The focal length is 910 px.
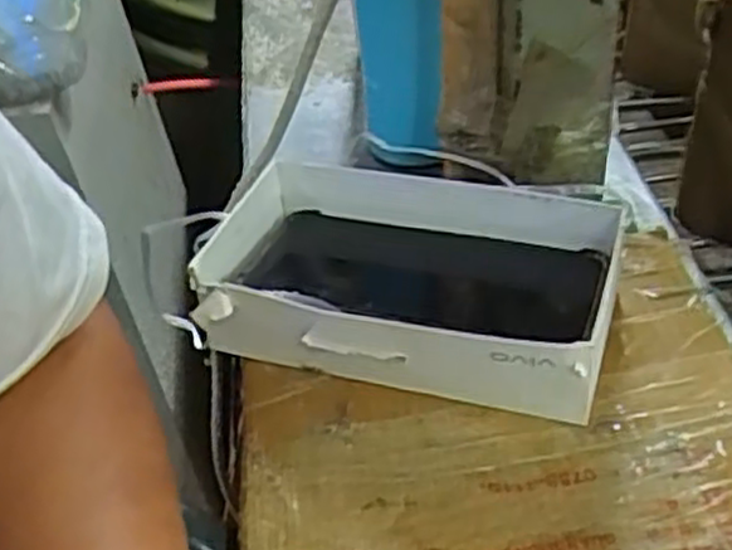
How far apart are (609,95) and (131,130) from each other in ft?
2.166

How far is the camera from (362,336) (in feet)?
1.275

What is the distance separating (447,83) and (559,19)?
0.074 metres

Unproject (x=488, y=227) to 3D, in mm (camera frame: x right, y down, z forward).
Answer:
(62, -24, 456)

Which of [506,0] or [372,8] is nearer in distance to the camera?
[506,0]

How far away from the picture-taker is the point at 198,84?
1.060 m

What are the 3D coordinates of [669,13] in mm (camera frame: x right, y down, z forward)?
(249, -214, 735)

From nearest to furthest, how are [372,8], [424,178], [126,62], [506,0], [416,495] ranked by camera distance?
[416,495] → [506,0] → [424,178] → [372,8] → [126,62]

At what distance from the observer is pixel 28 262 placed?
0.986 feet

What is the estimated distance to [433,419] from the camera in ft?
1.317

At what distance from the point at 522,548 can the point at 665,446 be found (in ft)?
0.266

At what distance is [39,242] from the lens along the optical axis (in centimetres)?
30.6

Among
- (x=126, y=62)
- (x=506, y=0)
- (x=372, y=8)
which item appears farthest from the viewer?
(x=126, y=62)

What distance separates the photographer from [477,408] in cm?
40.3

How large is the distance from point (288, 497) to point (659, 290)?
8.48 inches

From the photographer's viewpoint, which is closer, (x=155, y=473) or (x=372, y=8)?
(x=155, y=473)

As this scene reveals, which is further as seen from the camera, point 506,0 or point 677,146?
point 677,146

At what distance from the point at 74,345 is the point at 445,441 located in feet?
0.516

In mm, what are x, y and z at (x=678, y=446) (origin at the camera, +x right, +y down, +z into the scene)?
(132, 72, 377)

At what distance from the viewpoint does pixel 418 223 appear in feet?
1.542

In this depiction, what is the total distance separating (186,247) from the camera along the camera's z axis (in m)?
0.558

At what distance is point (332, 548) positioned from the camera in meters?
0.354

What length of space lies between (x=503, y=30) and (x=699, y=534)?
9.47 inches
